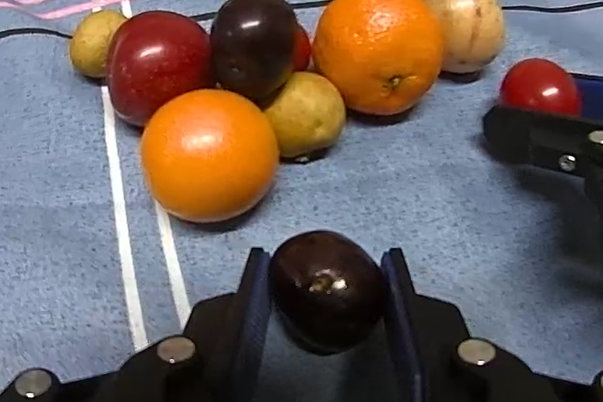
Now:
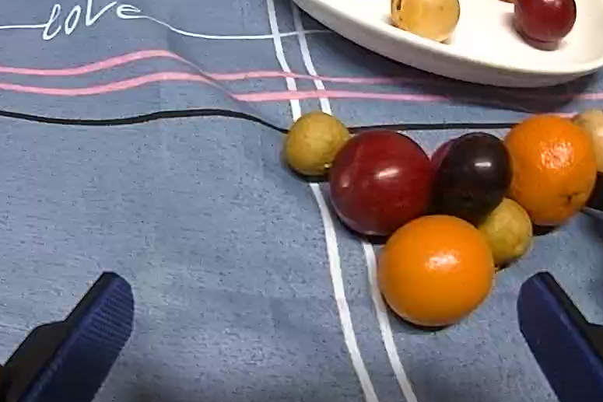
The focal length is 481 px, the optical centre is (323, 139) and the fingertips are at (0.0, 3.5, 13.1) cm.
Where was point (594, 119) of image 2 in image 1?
out of view
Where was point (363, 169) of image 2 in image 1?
[123, 51]
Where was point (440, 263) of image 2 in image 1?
[198, 143]
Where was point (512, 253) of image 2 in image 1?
[310, 137]
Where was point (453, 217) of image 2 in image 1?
[221, 91]
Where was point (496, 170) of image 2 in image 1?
[268, 32]
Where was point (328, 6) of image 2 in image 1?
out of view
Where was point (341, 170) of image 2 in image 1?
[110, 61]
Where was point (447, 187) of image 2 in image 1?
[216, 58]
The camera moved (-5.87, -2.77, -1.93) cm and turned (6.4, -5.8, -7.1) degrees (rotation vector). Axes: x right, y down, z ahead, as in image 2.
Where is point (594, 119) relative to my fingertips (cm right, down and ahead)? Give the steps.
In image 1: out of view, so can't triangulate
Estimated depth ≈ 19.7 cm
Right of the camera ≈ 12.6 cm
Down from the camera ≈ -1.0 cm
From the fingertips = (right, down, depth) − fingertips = (12.6, -1.0, 19.7) − (0.0, 3.5, 13.1) = (12.6, -4.5, 6.6) cm
If I closed now, would that point be between the fingertips? no
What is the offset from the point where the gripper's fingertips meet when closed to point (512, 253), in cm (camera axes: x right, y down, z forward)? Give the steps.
In image 1: (310, 137)
Lens distortion: too large to triangulate
Estimated depth ≈ 16.6 cm
Right of the camera ≈ 7.1 cm
Down from the camera ≈ 4.2 cm
From the fingertips = (right, down, depth) − fingertips = (7.1, 4.2, 16.6) − (0.0, 3.5, 13.1) = (7.1, 0.7, 3.5) cm
If I closed now, would that point be between the fingertips? no
